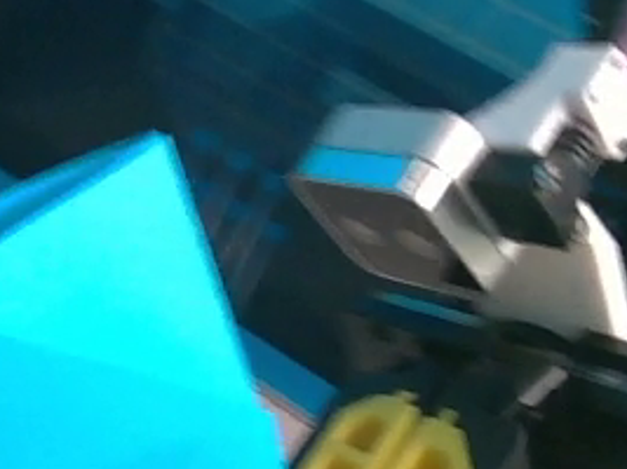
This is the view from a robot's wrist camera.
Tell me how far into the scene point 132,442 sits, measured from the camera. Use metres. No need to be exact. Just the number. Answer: 0.16
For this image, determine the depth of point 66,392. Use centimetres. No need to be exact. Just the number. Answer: 15
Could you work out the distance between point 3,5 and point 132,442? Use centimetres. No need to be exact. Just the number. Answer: 77
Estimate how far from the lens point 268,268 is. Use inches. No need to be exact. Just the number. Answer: 32
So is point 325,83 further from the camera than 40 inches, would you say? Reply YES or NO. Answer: NO
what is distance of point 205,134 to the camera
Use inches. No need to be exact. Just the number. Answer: 32
